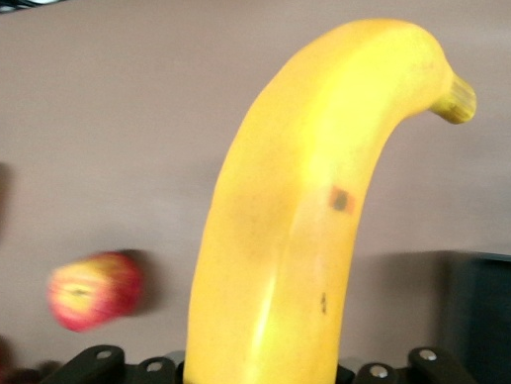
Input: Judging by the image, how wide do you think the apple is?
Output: 60 millimeters.
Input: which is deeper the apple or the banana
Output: The apple.
